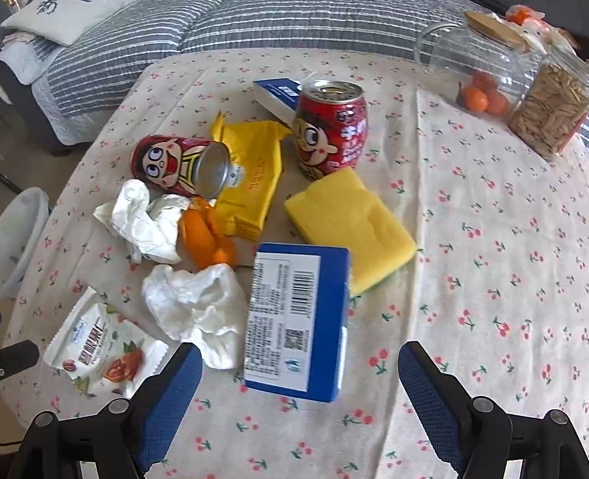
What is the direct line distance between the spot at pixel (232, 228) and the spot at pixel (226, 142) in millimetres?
96 mm
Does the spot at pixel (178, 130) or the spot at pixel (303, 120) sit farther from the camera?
the spot at pixel (178, 130)
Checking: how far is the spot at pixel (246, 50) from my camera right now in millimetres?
399 mm
